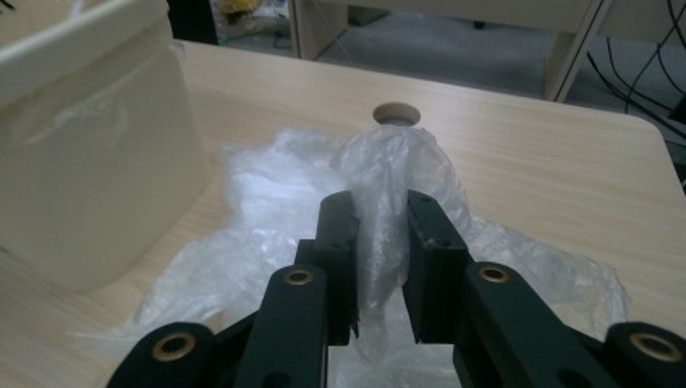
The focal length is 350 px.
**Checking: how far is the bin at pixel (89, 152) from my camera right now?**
about 191 mm

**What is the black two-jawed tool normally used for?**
It is used for gripping and picking up objects.

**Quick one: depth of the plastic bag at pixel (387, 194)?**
about 98 mm

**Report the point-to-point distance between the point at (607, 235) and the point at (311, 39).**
about 1786 mm

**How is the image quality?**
The image is a little soft and grainy, with fairly dim lighting.

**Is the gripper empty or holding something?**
holding something

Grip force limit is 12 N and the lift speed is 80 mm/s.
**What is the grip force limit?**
12 N

